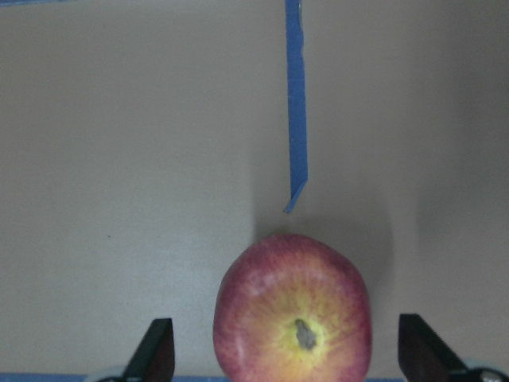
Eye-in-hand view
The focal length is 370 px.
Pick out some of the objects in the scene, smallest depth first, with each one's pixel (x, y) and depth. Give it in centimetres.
- red apple: [290, 308], 15.5 cm
- blue tape strip: [297, 111], 21.0 cm

